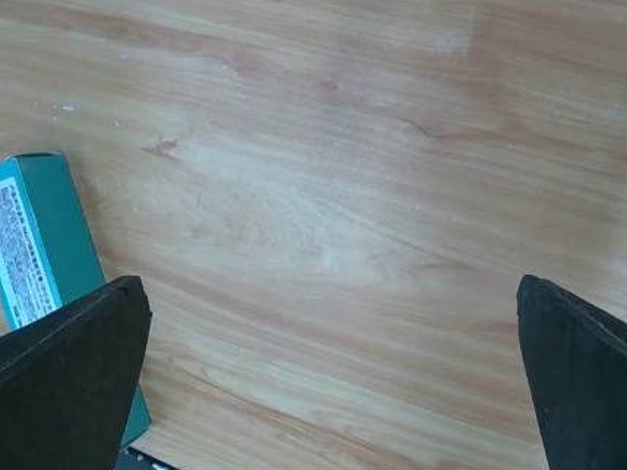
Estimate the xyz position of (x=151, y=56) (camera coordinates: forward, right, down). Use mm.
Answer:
(366, -94, -105)

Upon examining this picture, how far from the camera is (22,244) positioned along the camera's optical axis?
37.6 cm

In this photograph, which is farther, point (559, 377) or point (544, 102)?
point (544, 102)

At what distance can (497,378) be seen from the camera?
32.1 centimetres

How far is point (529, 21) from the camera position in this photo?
0.930ft

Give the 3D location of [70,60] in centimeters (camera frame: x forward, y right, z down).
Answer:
(38.8, -15.0, -10.8)

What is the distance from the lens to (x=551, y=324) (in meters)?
0.123

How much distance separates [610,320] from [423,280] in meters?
0.217

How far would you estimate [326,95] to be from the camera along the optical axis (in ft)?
1.077

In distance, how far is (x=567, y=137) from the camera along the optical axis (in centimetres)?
28.7

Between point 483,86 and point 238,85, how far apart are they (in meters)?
0.133

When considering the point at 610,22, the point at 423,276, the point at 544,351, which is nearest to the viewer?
the point at 544,351

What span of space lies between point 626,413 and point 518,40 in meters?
0.233

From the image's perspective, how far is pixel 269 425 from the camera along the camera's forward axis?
1.251ft

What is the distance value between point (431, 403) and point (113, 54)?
0.273 m

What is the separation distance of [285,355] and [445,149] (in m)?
0.150

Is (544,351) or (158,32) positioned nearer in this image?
(544,351)

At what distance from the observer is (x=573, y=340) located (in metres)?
0.112

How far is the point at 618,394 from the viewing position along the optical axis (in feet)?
0.310

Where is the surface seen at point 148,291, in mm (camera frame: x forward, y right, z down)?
(398, -103, 35)

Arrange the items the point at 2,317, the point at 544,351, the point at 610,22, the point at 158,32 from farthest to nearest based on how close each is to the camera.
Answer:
the point at 2,317 > the point at 158,32 > the point at 610,22 > the point at 544,351

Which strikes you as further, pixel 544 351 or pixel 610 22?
pixel 610 22

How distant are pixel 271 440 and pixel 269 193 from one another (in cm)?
15.0
